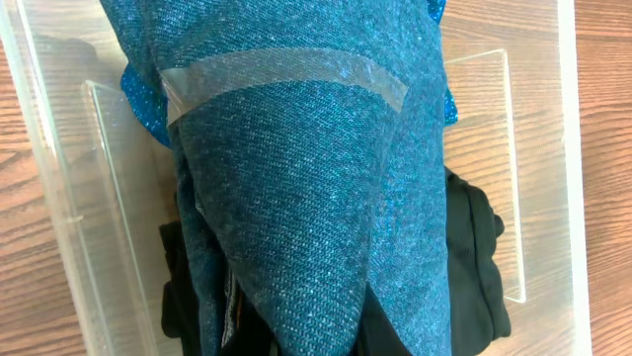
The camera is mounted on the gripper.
### Estimate the distance from the camera to the spot at (455, 169). Reply in plain English.
Somewhere near 13.3 inches.

### Which is nearest the camera out of the spot at (564, 151) and the spot at (527, 49)? Reply in plain English.
The spot at (564, 151) is closer.

### Please determine whether the spot at (272, 278) is closer to the camera than the spot at (491, 235). Yes or no?
Yes

### From where the camera stands, is the spot at (613, 267) or the spot at (164, 174) closer? Reply in plain English.
The spot at (164, 174) sits closer.

